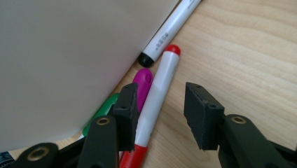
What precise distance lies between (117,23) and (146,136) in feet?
0.280

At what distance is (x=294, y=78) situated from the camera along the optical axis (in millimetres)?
119

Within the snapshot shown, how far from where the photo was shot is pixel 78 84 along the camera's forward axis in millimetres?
100

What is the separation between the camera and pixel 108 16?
8.8cm

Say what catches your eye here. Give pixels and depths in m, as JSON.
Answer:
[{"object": "purple marker", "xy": [143, 84], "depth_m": 0.127}, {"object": "red marker", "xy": [159, 91], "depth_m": 0.125}]

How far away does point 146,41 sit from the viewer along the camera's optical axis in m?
0.133

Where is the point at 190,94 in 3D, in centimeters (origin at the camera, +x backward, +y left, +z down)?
(-8.8, -2.5, 0.6)

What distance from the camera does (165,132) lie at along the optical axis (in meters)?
0.130

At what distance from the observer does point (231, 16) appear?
14.2 cm

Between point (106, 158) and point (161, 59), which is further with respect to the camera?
point (161, 59)

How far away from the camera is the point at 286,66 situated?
4.82 inches

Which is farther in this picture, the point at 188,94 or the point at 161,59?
the point at 161,59

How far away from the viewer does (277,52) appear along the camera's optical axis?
126 millimetres

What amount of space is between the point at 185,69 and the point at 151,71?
32 mm

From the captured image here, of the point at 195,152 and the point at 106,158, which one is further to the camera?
the point at 195,152

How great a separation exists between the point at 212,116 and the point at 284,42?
0.372 ft

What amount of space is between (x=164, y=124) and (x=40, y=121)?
9.1cm

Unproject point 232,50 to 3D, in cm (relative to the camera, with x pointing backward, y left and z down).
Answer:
(-13.4, -7.5, -2.9)
